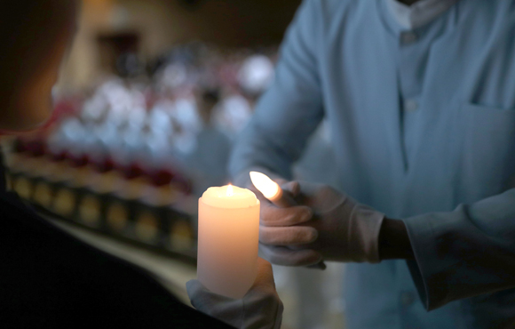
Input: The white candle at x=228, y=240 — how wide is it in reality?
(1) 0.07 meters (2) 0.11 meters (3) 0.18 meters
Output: (1) 0.07 meters
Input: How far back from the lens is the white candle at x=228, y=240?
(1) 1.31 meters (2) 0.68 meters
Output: (2) 0.68 meters
